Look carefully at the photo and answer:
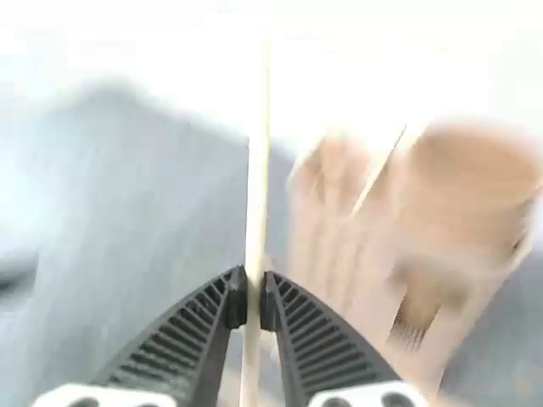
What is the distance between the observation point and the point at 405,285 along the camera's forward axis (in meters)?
0.260

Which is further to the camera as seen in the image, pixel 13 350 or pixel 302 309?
pixel 13 350

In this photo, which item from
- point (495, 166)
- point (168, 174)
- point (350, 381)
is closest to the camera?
point (350, 381)

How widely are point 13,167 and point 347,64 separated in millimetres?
481

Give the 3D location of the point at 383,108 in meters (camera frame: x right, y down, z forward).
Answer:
(0.138, -0.108, 0.457)

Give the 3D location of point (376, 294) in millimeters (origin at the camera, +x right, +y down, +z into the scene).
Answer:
(79, 68, 280)

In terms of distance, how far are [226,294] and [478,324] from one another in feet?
1.068

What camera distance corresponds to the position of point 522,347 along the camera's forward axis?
33.2cm

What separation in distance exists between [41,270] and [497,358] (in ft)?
1.476

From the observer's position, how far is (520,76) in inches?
14.48

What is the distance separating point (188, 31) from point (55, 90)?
342 mm

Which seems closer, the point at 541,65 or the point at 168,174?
the point at 541,65

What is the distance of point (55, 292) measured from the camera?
0.391 metres

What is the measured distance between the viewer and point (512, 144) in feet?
0.697

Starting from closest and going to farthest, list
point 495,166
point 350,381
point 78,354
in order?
point 350,381, point 495,166, point 78,354

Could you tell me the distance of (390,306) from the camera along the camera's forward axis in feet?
0.921

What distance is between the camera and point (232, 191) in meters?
0.496

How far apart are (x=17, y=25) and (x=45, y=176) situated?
0.383 metres

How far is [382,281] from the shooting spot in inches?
10.57

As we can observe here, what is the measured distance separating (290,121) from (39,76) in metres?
0.553

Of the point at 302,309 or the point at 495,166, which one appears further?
the point at 495,166

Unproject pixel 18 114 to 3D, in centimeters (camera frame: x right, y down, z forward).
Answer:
(-42.7, -14.6, 66.0)

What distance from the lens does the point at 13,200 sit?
1.638 ft
